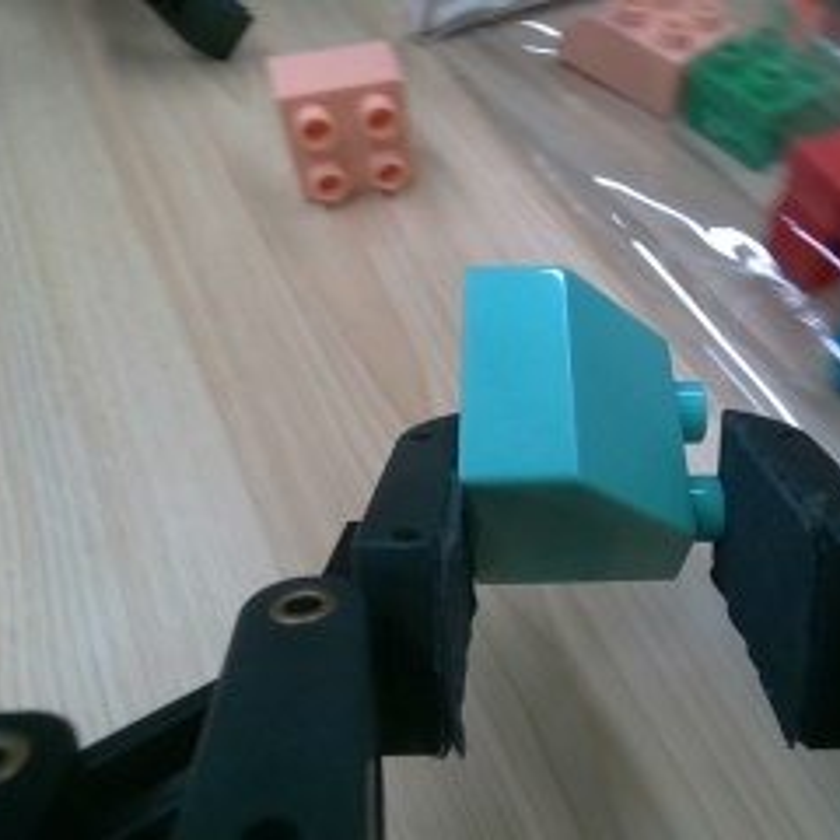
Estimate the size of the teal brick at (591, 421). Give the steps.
Actual span ≈ 3.6 cm
Endpoints: (591, 288), (591, 579)
Apparent span = 579 - 288 = 291 px
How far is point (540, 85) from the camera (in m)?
0.240
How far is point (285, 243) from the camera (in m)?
0.198
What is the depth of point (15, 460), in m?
0.159
